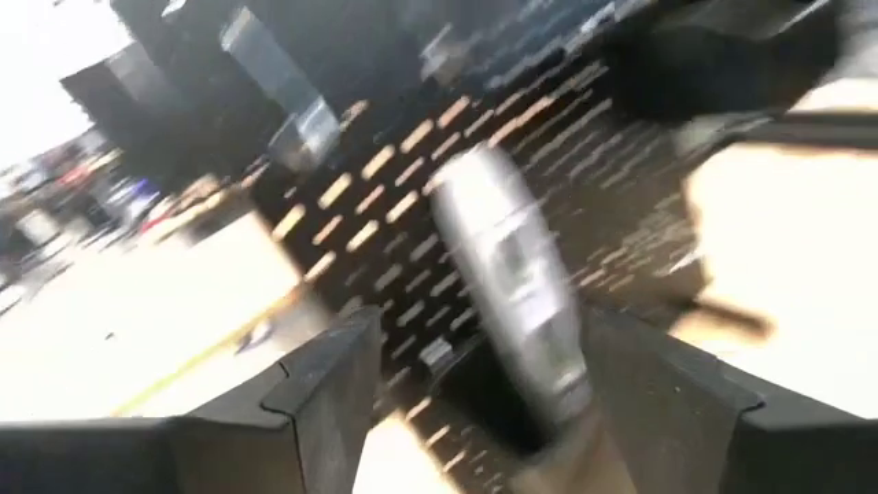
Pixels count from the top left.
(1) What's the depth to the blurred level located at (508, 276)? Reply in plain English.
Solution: 23.9 cm or so.
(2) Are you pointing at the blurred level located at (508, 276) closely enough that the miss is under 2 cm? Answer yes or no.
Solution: No
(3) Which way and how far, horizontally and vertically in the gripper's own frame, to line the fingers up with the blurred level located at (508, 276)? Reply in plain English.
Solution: Shift 2.5 cm right and 3.9 cm down.
